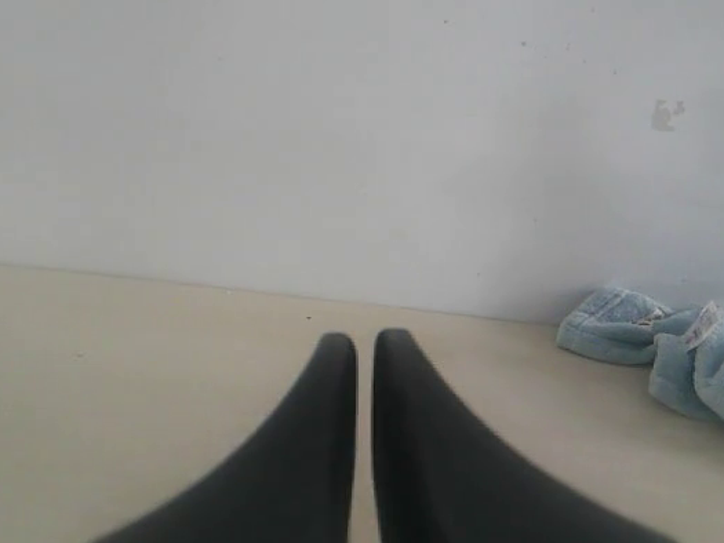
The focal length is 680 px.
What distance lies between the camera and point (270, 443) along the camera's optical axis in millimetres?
81

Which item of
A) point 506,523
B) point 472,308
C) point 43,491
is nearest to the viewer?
point 506,523

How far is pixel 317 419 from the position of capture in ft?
0.28

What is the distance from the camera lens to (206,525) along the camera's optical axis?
0.06m

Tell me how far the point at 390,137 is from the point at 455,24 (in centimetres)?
12.2

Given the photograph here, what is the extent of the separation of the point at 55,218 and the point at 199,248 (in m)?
0.15

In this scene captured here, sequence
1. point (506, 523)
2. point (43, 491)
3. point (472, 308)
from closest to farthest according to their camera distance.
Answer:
point (506, 523), point (43, 491), point (472, 308)

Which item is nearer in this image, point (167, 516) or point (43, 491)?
point (167, 516)

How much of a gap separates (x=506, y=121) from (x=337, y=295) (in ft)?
0.83

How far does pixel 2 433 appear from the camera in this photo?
47.8cm

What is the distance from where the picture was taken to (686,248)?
716 millimetres

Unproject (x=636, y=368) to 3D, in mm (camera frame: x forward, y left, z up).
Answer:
(664, -264, -93)

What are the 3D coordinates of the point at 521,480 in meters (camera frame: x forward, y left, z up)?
(0.071, -0.016, -0.021)

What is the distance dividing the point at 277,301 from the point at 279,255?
49 millimetres

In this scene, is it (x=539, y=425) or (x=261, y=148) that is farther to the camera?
(x=261, y=148)

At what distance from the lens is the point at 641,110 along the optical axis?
0.66 meters

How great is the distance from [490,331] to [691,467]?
23.7cm

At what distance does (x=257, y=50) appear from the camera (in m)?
0.63

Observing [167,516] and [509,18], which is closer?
[167,516]

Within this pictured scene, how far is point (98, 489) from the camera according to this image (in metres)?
0.44

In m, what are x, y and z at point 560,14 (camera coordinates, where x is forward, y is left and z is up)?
(0.621, -0.185, 0.239)

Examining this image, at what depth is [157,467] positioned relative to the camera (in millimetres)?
460

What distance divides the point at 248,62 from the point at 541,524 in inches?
24.71
